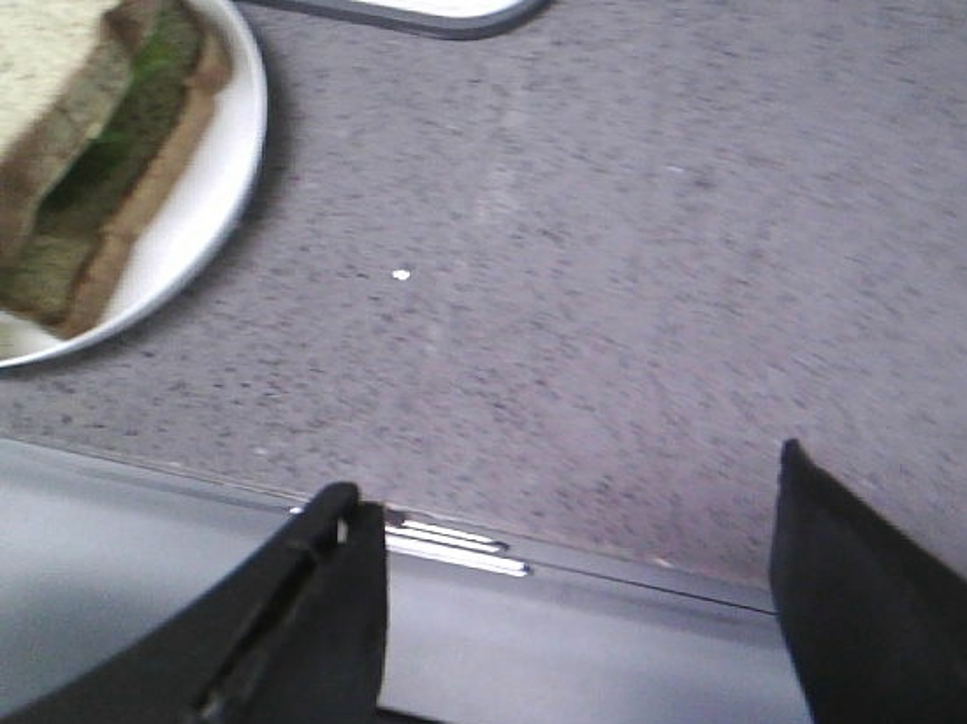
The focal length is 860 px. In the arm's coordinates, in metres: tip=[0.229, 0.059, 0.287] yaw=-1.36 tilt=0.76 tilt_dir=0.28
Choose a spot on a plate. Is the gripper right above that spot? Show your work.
Plate: pixel (220, 166)
Spot straight below the gripper: (615, 617)
Gap right in the picture ≈ -0.144 m
Gap up in the picture ≈ 0.167 m
Picture right, in the arm's axes = (cos(yaw), sin(yaw)) = (cos(-1.36), sin(-1.36)) = (0.209, -0.978)
Picture up, in the arm's axes = (-sin(yaw), cos(yaw)) = (0.978, 0.209)
Move = gap right × picture right + gap up × picture up = -0.144 × (0.209, -0.978) + 0.167 × (0.978, 0.209) = (0.133, 0.176) m
Target = tip + move = (0.229, 0.059) + (0.133, 0.176) = (0.362, 0.235) m
Length of the move = √(0.133² + 0.176²) = 0.221 m
Lined up (within 0.02 m)? 0.221 ≥ 0.02, so no
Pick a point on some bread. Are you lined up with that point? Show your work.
Bread: pixel (53, 25)
Spot straight below the gripper: (615, 617)
Gap right in the picture ≈ -0.173 m
Gap up in the picture ≈ 0.181 m
Picture right, in the arm's axes = (cos(yaw), sin(yaw)) = (cos(-1.36), sin(-1.36)) = (0.209, -0.978)
Picture up, in the arm's axes = (-sin(yaw), cos(yaw)) = (0.978, 0.209)
Move = gap right × picture right + gap up × picture up = -0.173 × (0.209, -0.978) + 0.181 × (0.978, 0.209) = (0.141, 0.207) m
Target = tip + move = (0.229, 0.059) + (0.141, 0.207) = (0.370, 0.266) m
Length of the move = √(0.141² + 0.207²) = 0.250 m
Lined up (within 0.02 m)? 0.250 ≥ 0.02, so no
